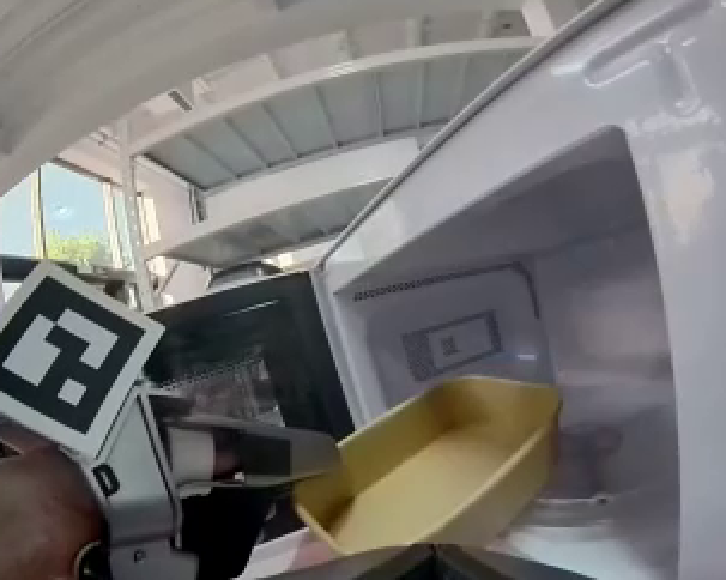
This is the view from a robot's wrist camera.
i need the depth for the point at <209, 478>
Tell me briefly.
It's 152mm away.
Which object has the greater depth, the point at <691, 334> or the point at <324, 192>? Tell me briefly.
The more distant is the point at <324, 192>.
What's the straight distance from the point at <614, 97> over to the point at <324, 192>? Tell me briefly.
Around 1198mm.
